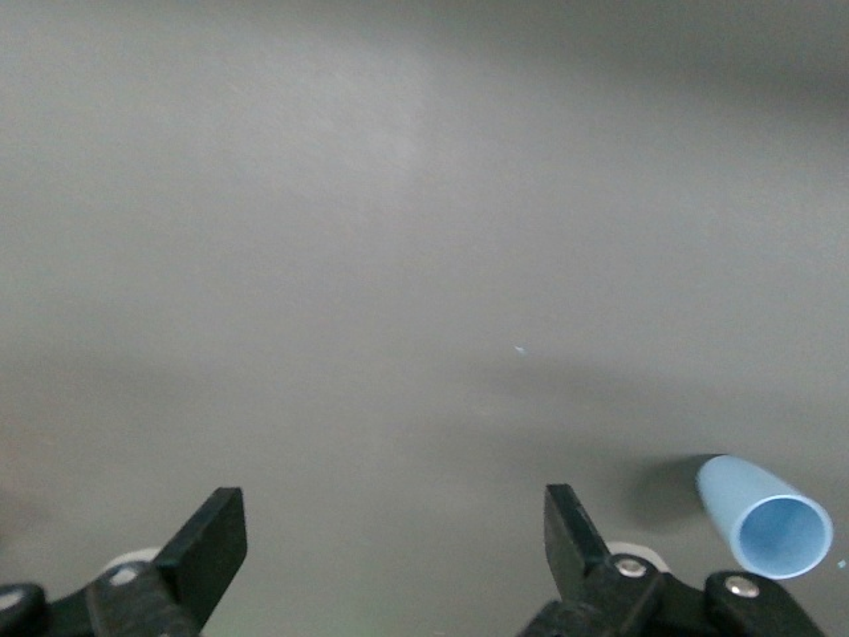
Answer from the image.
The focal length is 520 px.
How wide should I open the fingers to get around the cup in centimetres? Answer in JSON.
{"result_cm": 8.0}
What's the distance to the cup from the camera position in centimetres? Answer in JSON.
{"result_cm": 50.1}
